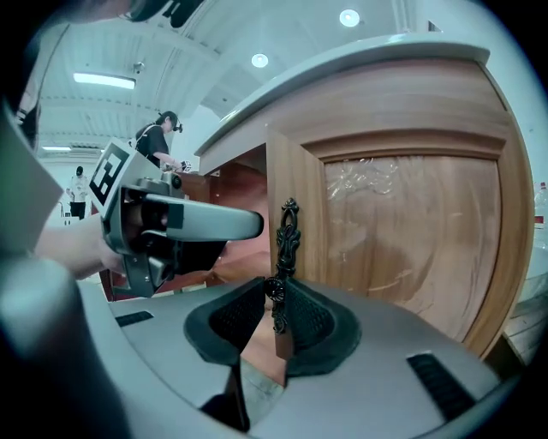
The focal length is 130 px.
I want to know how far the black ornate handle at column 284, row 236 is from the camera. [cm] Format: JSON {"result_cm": 10}
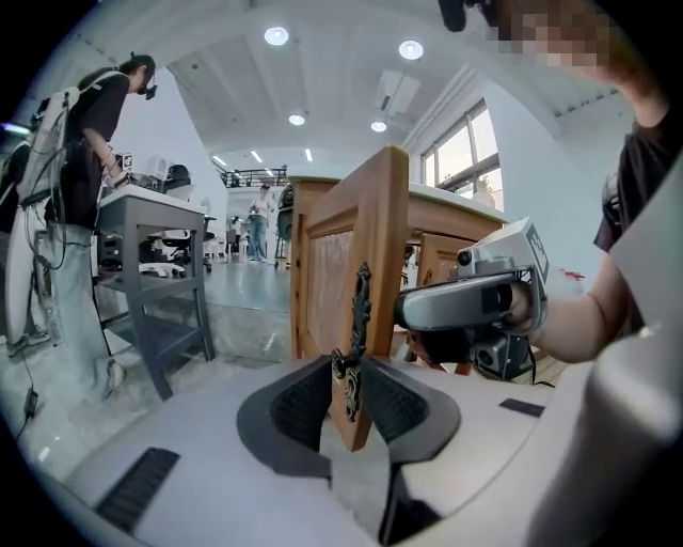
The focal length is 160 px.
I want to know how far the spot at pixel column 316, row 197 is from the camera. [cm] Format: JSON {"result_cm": 30}
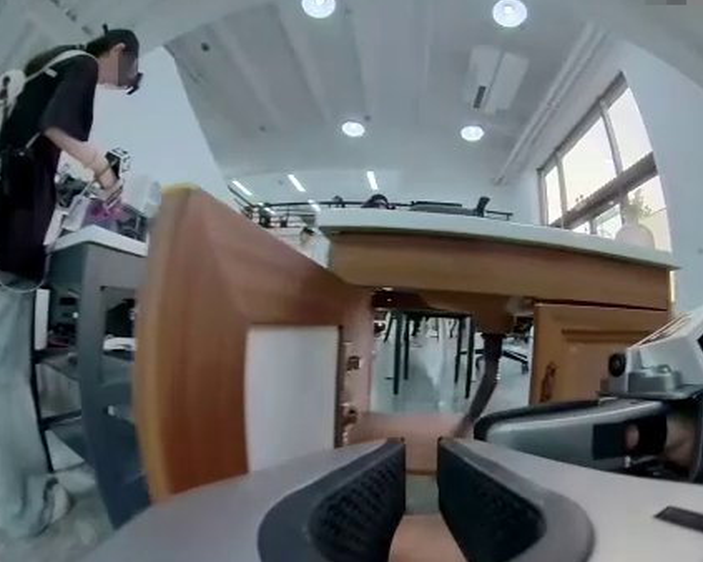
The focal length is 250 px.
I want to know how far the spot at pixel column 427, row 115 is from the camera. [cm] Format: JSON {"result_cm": 522}
